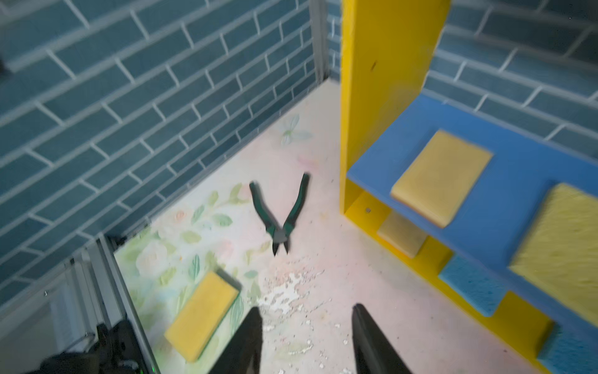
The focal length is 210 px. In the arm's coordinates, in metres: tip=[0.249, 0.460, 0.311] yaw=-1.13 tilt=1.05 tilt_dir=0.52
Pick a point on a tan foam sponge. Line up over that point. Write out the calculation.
Tan foam sponge: at (437, 182)
Where the gripper would land: (328, 334)
Offset right in the picture ≈ 0.150 m
Offset up in the picture ≈ 0.145 m
Picture right, in the arm's axes = (cos(yaw), sin(yaw)) = (cos(-1.13), sin(-1.13)) = (0.427, -0.904)
Picture up, in the arm's axes = (-sin(yaw), cos(yaw)) = (0.904, 0.427)
Move = offset right × picture right + offset up × picture up = 0.150 × (0.427, -0.904) + 0.145 × (0.904, 0.427) = (0.195, -0.074) m
Goal = tip + move = (0.249, 0.460) + (0.195, -0.074) = (0.444, 0.386) m
Distance to move = √(0.195² + (-0.074)²) = 0.209 m
Lined up before moving (within 0.02 m)? 0.209 ≥ 0.02, so no
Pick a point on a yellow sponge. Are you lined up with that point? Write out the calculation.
Yellow sponge: at (192, 329)
Where the gripper would land: (328, 334)
Offset right in the picture ≈ -0.227 m
Offset up in the picture ≈ 0.009 m
Picture right, in the arm's axes = (cos(yaw), sin(yaw)) = (cos(-1.13), sin(-1.13)) = (0.427, -0.904)
Picture up, in the arm's axes = (-sin(yaw), cos(yaw)) = (0.904, 0.427)
Move = offset right × picture right + offset up × picture up = -0.227 × (0.427, -0.904) + 0.009 × (0.904, 0.427) = (-0.089, 0.209) m
Goal = tip + move = (0.249, 0.460) + (-0.089, 0.209) = (0.160, 0.669) m
Distance to move = √((-0.089)² + 0.209²) = 0.227 m
Lined up (within 0.02 m)? 0.227 ≥ 0.02, so no
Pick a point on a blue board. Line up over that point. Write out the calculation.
Blue board: at (484, 232)
Where the gripper would land: (328, 334)
Offset right in the picture ≈ 0.193 m
Offset up in the picture ≈ 0.089 m
Picture right, in the arm's axes = (cos(yaw), sin(yaw)) = (cos(-1.13), sin(-1.13)) = (0.427, -0.904)
Picture up, in the arm's axes = (-sin(yaw), cos(yaw)) = (0.904, 0.427)
Move = offset right × picture right + offset up × picture up = 0.193 × (0.427, -0.904) + 0.089 × (0.904, 0.427) = (0.163, -0.136) m
Goal = tip + move = (0.249, 0.460) + (0.163, -0.136) = (0.412, 0.324) m
Distance to move = √(0.163² + (-0.136)²) = 0.212 m
Lined up before moving (within 0.02 m)? 0.212 ≥ 0.02, so no
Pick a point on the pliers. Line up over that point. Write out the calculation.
Pliers: at (279, 232)
Where the gripper would land: (328, 334)
Offset right in the picture ≈ -0.084 m
Offset up in the picture ≈ 0.161 m
Picture right, in the arm's axes = (cos(yaw), sin(yaw)) = (cos(-1.13), sin(-1.13)) = (0.427, -0.904)
Picture up, in the arm's axes = (-sin(yaw), cos(yaw)) = (0.904, 0.427)
Move = offset right × picture right + offset up × picture up = -0.084 × (0.427, -0.904) + 0.161 × (0.904, 0.427) = (0.110, 0.145) m
Goal = tip + move = (0.249, 0.460) + (0.110, 0.145) = (0.359, 0.605) m
Distance to move = √(0.110² + 0.145²) = 0.182 m
Lined up before moving (within 0.02 m)? 0.182 ≥ 0.02, so no
